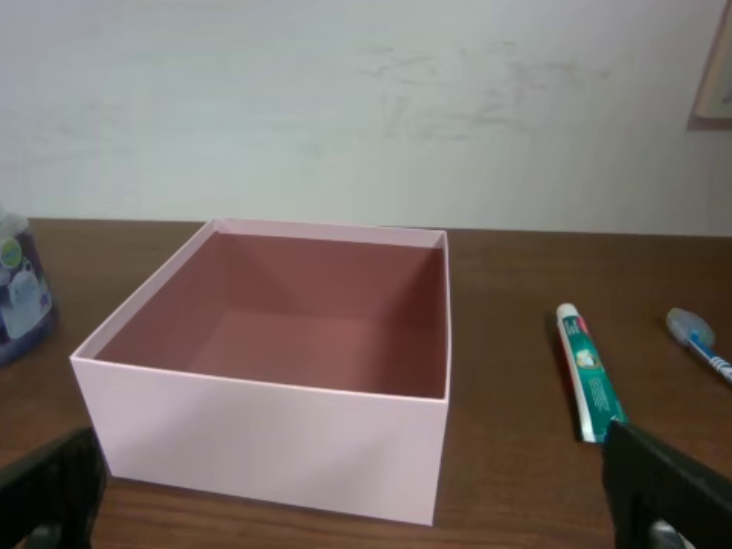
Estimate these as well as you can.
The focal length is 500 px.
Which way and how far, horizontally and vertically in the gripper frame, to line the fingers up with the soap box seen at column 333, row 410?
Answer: left 0.2 inches; down 3.2 inches
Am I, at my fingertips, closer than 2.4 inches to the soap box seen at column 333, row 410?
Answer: no
